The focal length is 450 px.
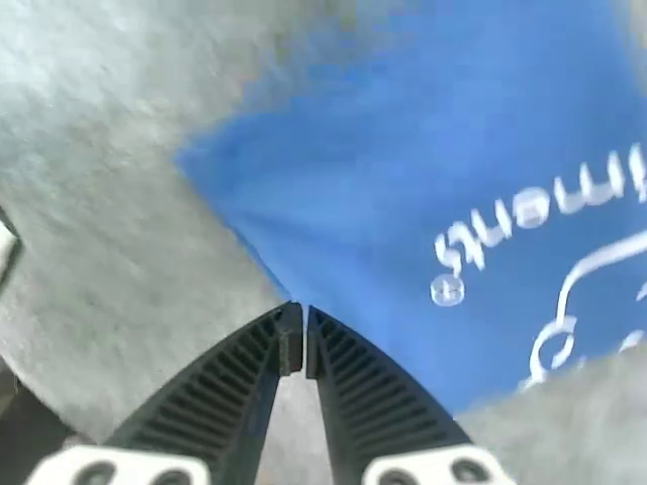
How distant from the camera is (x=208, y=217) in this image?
0.19 meters

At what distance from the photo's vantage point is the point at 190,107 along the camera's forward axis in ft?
0.56

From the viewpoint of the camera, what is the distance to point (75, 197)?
0.598ft

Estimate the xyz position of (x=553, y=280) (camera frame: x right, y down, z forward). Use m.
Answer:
(0.094, 0.016, 0.195)

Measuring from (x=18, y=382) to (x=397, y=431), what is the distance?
21.5cm

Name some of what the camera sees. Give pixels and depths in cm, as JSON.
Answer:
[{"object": "folded blue printed fabric shirt", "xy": [404, 172], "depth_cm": 17.5}]

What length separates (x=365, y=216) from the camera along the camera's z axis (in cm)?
18.2

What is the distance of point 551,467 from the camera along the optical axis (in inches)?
10.32

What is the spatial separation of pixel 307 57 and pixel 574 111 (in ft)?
0.32

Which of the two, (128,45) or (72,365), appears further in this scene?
(72,365)

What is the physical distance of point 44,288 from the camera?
0.638ft

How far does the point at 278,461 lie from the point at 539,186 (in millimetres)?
203

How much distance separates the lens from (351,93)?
166 millimetres

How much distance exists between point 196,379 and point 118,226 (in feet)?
0.38

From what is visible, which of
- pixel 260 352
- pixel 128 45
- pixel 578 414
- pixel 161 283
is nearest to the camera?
pixel 260 352

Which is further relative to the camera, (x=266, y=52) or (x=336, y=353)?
(x=266, y=52)

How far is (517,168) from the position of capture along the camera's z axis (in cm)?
17.5

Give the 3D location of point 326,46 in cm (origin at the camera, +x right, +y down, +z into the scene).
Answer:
(-0.2, -6.9, 16.0)
